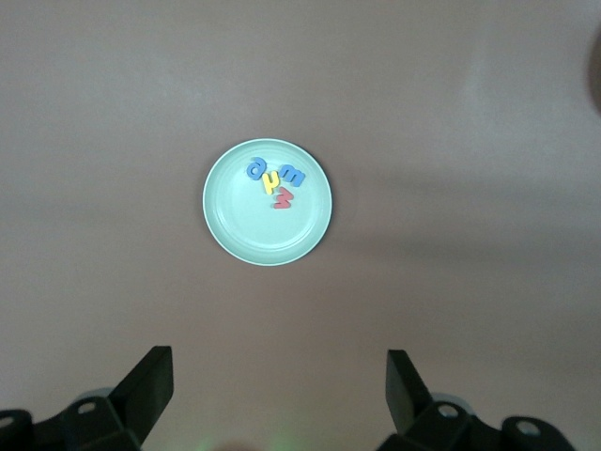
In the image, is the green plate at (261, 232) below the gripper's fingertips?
no
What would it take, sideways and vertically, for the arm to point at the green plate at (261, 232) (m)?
left 0.059 metres and up 0.020 metres
